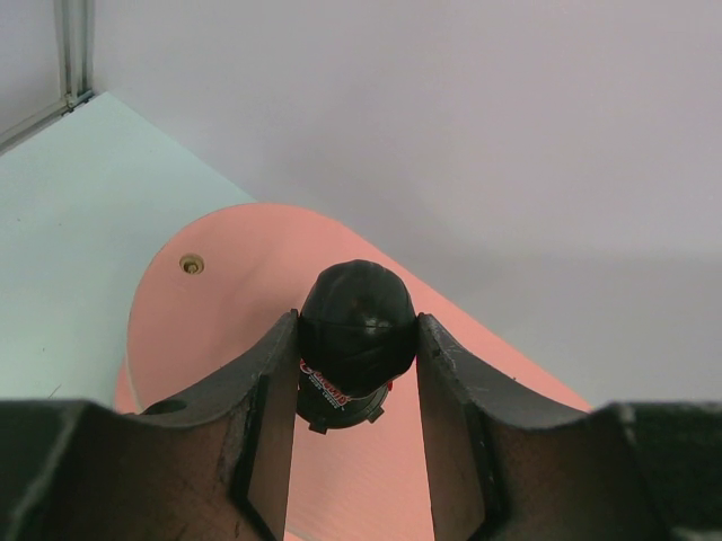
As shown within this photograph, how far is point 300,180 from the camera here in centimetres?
65.4

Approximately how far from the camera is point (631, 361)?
0.675m

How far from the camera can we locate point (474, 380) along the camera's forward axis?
0.089 m

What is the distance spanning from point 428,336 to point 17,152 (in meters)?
0.671

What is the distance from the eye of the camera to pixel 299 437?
0.234 metres

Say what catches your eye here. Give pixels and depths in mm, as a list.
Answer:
- shelf (197,327): 232 mm
- black-headed figurine (357,321): 140 mm

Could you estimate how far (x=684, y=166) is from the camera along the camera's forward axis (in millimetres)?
440

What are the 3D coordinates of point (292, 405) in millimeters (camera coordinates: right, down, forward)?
(-19, 35, 118)

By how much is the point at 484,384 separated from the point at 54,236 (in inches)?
24.50

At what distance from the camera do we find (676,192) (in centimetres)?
46.2

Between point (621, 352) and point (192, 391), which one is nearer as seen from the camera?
point (192, 391)

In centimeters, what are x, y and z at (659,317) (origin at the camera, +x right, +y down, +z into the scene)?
(40.0, 5.9, 59.2)

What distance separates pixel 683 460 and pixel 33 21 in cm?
71.1

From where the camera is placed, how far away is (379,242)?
688mm

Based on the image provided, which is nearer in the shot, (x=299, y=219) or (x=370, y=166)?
(x=299, y=219)

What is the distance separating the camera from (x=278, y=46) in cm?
50.9

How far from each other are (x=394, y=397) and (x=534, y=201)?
14.20 inches
